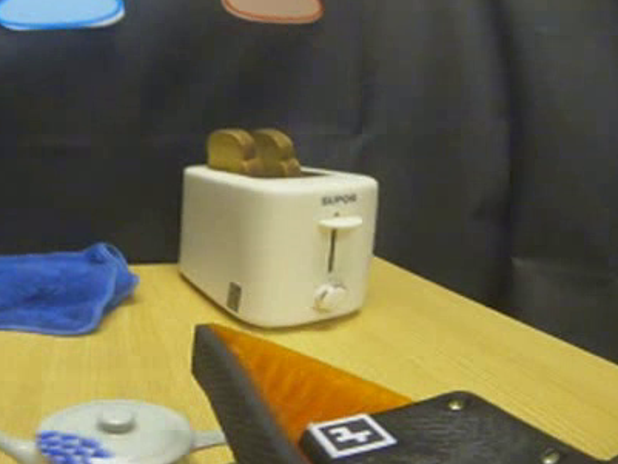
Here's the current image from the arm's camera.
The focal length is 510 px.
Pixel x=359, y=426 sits 0.095 m from the camera.
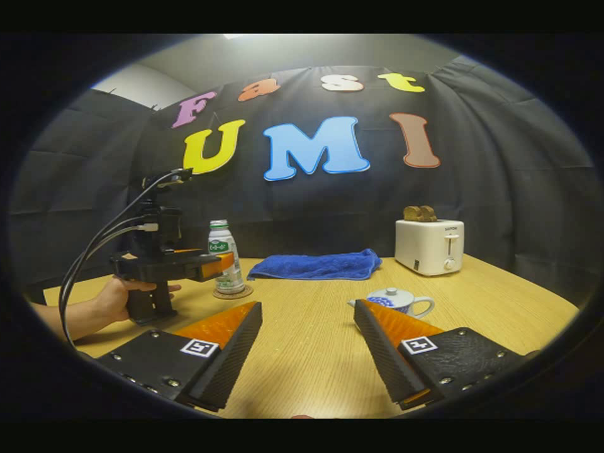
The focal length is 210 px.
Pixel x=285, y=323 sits 0.280 m from the camera.
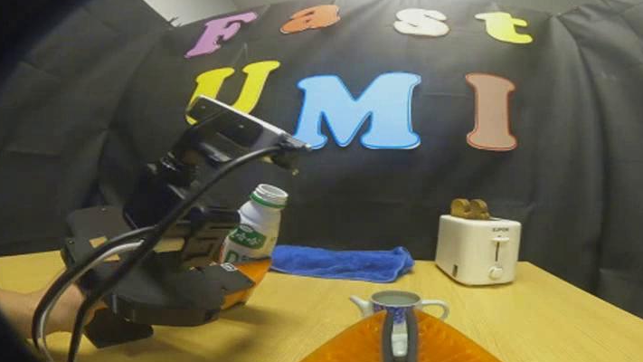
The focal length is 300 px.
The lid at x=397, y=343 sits 0.094 m from the camera.
